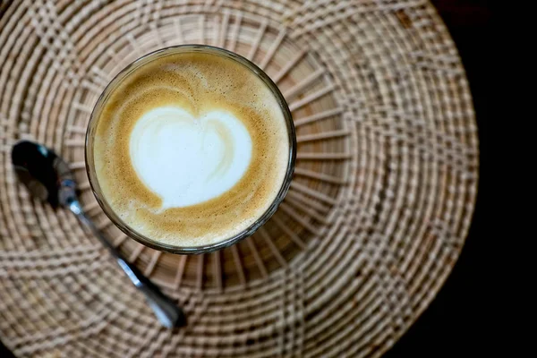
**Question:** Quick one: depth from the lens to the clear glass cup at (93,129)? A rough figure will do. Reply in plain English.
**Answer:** Depth: 0.33 metres.

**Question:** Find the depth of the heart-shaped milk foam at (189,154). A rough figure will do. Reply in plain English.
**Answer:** The heart-shaped milk foam at (189,154) sits about 0.33 metres away.

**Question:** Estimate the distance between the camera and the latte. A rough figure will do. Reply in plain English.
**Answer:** About 0.33 metres from the camera.

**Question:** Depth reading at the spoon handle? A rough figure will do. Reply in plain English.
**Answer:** 0.36 metres.

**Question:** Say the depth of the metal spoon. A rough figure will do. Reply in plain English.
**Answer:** Maybe 0.36 metres.

